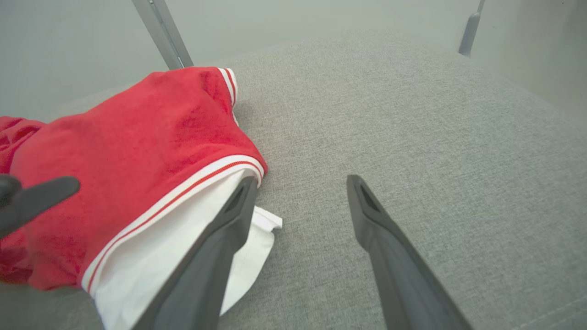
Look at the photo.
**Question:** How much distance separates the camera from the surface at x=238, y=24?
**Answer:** 57.2cm

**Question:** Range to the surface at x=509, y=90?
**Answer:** 22.1cm

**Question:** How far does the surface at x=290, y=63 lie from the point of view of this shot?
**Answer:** 31.3cm

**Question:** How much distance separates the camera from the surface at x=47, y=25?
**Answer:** 48.1cm

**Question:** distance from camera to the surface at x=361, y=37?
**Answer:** 35.2cm

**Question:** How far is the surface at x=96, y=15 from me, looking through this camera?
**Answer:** 49.2cm

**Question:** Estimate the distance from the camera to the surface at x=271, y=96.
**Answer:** 25.3cm

